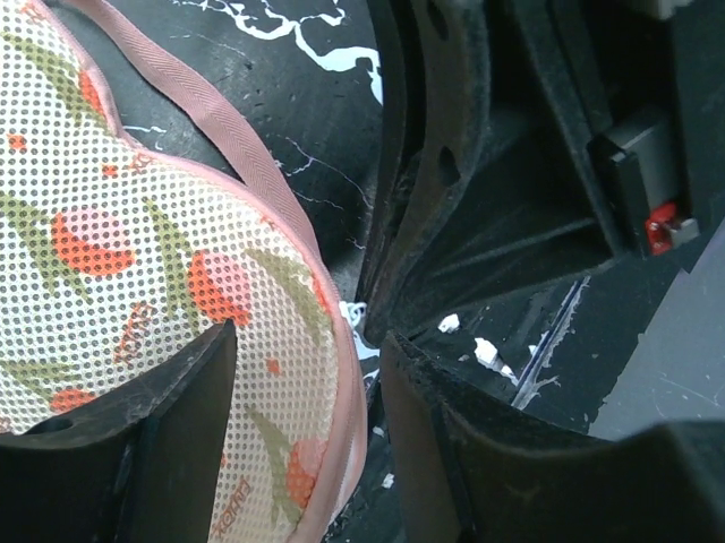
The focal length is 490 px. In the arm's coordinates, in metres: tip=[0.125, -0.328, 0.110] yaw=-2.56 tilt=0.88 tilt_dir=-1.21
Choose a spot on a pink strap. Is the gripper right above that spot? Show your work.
Pink strap: pixel (169, 74)
Spot straight below the gripper: (297, 333)
Gap right in the picture ≈ -0.043 m
Gap up in the picture ≈ 0.112 m
Picture right, in the arm's axes = (cos(yaw), sin(yaw)) = (cos(-2.56), sin(-2.56)) = (-0.836, -0.549)
Picture up, in the arm's axes = (-sin(yaw), cos(yaw)) = (0.549, -0.836)
Move = gap right × picture right + gap up × picture up = -0.043 × (-0.836, -0.549) + 0.112 × (0.549, -0.836) = (0.097, -0.070) m
New position = tip + move = (0.125, -0.328) + (0.097, -0.070) = (0.222, -0.398) m
Length of the move = √(0.097² + (-0.070)²) = 0.120 m
Lined up (within 0.02 m)? 0.120 ≥ 0.02, so no
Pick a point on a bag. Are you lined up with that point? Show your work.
Bag: pixel (51, 248)
Spot straight below the gripper: (297, 333)
Gap right in the picture ≈ -0.079 m
Gap up in the picture ≈ 0.028 m
Picture right, in the arm's axes = (cos(yaw), sin(yaw)) = (cos(-2.56), sin(-2.56)) = (-0.836, -0.549)
Picture up, in the arm's axes = (-sin(yaw), cos(yaw)) = (0.549, -0.836)
Move = gap right × picture right + gap up × picture up = -0.079 × (-0.836, -0.549) + 0.028 × (0.549, -0.836) = (0.081, 0.020) m
New position = tip + move = (0.125, -0.328) + (0.081, 0.020) = (0.206, -0.308) m
Length of the move = √(0.081² + 0.020²) = 0.083 m
Lined up (within 0.02 m)? 0.083 ≥ 0.02, so no
